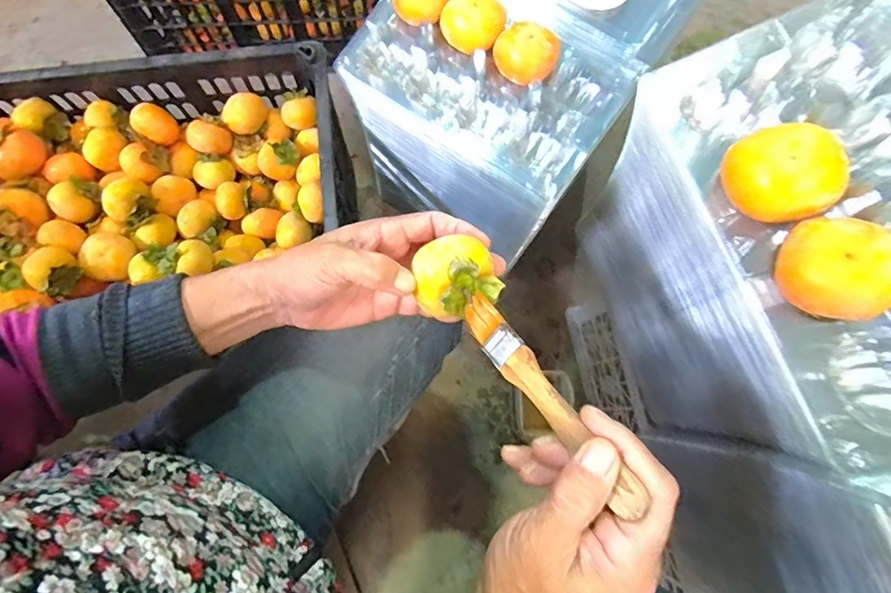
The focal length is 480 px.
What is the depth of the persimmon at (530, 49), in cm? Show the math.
Edge pixels: (491, 52), (561, 52)
True size ≈ 6.4 cm
Size in pixels = 561 - 491 = 70 px
Distance = focal length · true size / size in pixels = 480 · 6.4 / 70 = 43.9 cm
